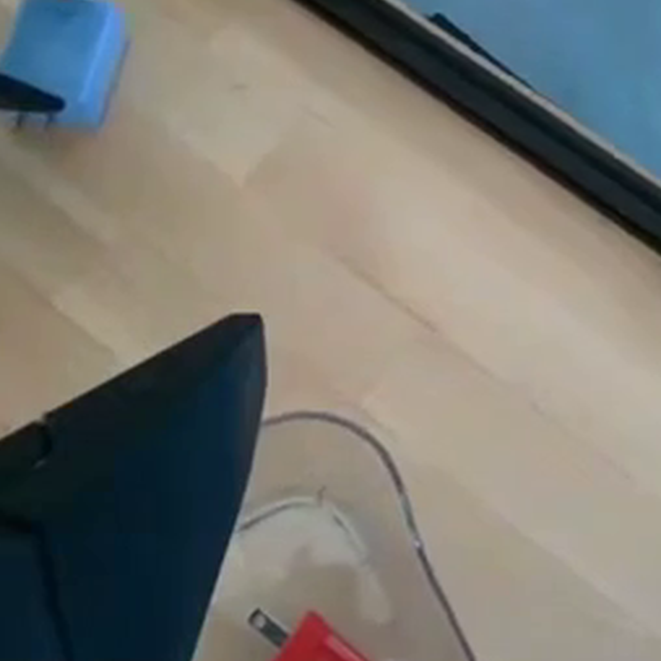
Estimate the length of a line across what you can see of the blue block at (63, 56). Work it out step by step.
Real size ≈ 4.8 cm
Edge pixels: (12, 41), (114, 71)
Size in the image = √((114 − 12)² + (71 − 41)²) = 106 px
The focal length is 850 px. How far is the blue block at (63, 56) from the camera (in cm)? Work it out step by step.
Depth = focal length × real size / size in the image = 850 × 4.8 / 106 = 38.5 cm
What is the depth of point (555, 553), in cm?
35.0
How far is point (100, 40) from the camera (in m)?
0.394
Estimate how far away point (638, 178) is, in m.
0.411
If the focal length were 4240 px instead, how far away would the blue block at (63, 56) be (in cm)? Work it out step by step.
Depth = focal length × real size / size in the image = 4240 × 4.8 / 106 = 192.0 cm
